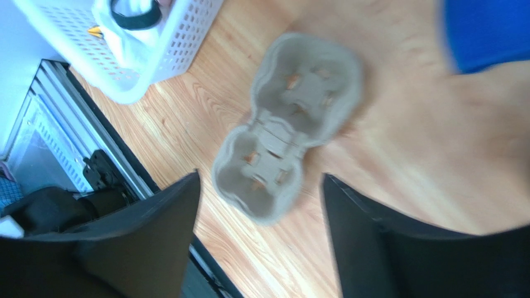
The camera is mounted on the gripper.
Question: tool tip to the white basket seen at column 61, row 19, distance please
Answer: roughly 0.373 m

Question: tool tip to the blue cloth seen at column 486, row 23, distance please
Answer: roughly 0.221 m

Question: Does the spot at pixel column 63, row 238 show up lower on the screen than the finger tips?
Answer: yes

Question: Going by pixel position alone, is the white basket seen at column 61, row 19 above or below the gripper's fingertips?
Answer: above

